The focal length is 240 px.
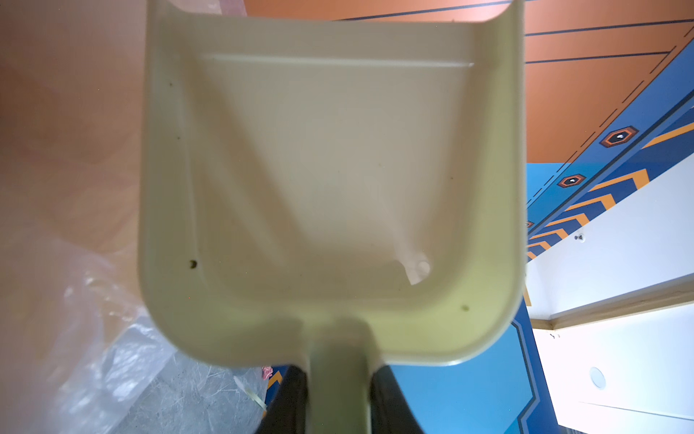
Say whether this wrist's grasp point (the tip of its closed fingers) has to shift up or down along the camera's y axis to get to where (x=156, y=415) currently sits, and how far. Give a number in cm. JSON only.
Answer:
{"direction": "down", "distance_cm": 26.7}

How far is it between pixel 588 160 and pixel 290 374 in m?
0.66

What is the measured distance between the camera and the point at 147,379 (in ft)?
0.34

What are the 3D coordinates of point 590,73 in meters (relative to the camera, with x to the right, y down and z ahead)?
(0.359, -0.185, 0.346)

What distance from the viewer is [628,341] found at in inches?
62.05

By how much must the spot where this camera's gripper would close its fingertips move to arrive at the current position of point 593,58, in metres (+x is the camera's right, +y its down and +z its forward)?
(0.348, -0.246, 0.236)

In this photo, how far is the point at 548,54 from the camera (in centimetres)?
33.4

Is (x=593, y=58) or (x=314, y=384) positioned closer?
(x=314, y=384)

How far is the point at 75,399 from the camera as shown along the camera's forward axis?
0.08 meters

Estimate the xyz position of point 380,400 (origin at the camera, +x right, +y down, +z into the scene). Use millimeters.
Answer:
(12, 49, 67)

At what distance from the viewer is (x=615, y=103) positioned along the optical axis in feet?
1.24

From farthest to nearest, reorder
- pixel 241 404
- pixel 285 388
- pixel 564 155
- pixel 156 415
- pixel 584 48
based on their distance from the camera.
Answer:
pixel 241 404, pixel 564 155, pixel 156 415, pixel 584 48, pixel 285 388

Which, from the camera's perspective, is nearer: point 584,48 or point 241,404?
point 584,48

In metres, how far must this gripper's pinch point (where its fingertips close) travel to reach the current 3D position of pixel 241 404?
0.76

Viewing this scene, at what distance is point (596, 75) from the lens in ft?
1.14

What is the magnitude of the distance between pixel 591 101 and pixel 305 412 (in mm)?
551

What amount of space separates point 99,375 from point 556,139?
630mm

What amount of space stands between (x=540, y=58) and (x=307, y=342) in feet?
1.51

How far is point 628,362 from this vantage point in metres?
1.57

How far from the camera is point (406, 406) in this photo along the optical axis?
66 millimetres

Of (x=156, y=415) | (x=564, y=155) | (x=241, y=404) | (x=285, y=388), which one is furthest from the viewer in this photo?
(x=241, y=404)

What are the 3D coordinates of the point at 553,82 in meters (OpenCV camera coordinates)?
(0.322, -0.183, 0.365)

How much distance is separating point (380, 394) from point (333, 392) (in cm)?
1.4

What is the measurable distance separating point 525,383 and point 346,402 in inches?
42.39

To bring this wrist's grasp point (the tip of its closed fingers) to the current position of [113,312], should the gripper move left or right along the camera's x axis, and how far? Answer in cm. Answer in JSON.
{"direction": "left", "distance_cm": 8.2}

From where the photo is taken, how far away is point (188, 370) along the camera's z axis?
0.47 metres

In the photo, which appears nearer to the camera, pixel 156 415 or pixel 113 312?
pixel 113 312
